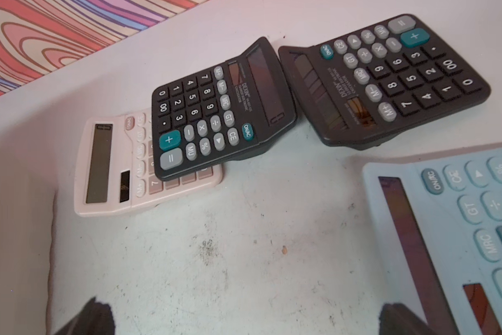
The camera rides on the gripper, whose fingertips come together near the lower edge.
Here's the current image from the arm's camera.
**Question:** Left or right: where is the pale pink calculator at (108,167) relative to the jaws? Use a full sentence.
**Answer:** With respect to the fingers, the pale pink calculator at (108,167) is located on the left.

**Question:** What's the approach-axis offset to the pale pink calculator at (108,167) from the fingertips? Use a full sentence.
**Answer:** Along the gripper's pointing direction, the pale pink calculator at (108,167) lies ahead of the fingertips by 20.7 cm.

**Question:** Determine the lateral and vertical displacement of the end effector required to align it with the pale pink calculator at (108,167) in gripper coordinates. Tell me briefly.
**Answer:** The gripper should go 15.9 cm left and 5.4 cm down.

